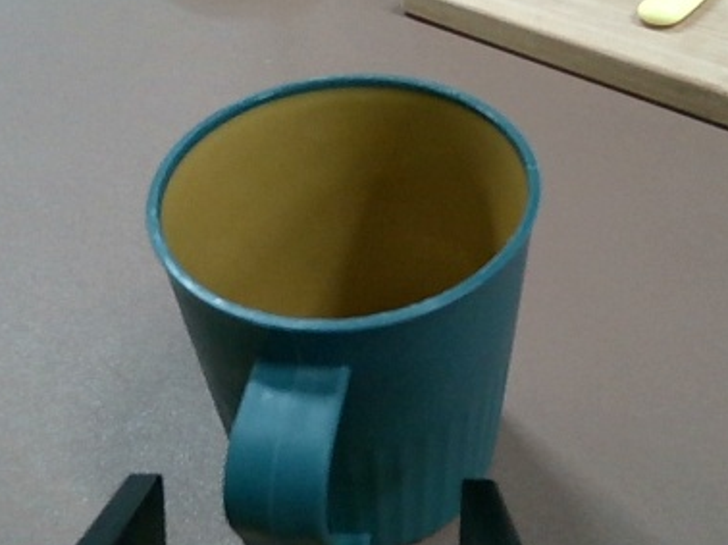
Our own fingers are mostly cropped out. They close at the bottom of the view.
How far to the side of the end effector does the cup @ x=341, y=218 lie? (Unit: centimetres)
0.5 centimeters to the right
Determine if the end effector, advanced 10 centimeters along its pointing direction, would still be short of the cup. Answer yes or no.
no
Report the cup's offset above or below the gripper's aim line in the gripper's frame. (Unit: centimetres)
6.8 centimeters up
